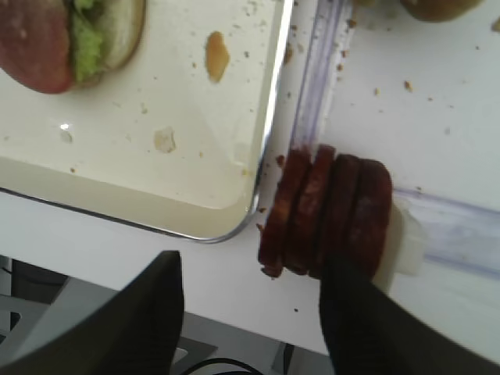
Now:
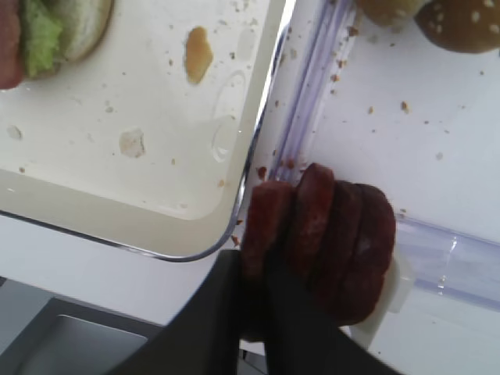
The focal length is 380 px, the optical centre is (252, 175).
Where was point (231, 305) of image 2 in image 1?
on the gripper
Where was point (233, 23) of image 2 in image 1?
[246, 26]
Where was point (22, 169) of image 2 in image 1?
[72, 170]
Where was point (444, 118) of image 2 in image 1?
[446, 94]
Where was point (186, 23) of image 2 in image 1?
[205, 30]
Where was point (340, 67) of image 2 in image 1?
[343, 57]
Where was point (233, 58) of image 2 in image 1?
[247, 56]
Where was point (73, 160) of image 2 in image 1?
[115, 158]
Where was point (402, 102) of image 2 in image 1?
[405, 82]
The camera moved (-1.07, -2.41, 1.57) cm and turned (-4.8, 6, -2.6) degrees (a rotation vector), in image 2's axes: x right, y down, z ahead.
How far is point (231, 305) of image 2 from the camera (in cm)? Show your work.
Match in image 1: it moves with the camera, so can't triangulate
Estimated depth ≈ 9.3 cm
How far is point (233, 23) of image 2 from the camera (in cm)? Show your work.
Match in image 1: (246, 26)
Lens distortion: small
With the camera's turn undone = (246, 26) rotated by (4.8, -6, 2.6) degrees = (213, -14)
Disparity in y = -14 - 23 = -37 px
Pixels from centre = -14 - 175 = -189 px
Depth = (focal length * move down - pixels from centre * move ahead) / disparity = (380 * (-2.41) - (-189) * 1.57) / (-37) = (-915.8 - (-296.73)) / (-37) = -619.07 / (-37) = 16.7 cm
